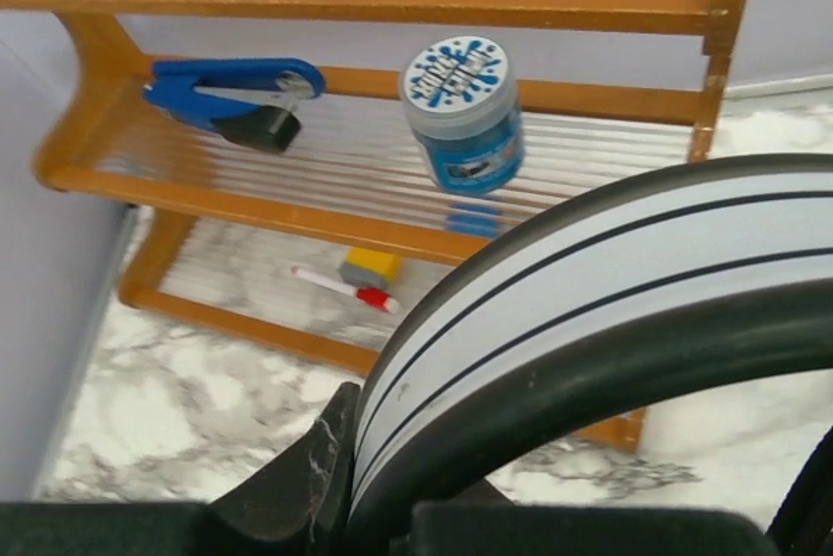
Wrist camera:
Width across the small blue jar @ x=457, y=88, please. 2.4 inches.
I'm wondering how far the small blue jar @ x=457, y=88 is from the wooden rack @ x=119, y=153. 13.1 inches.
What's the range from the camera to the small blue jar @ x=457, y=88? 12.8 inches.
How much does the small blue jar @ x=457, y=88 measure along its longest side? 3.5 inches.
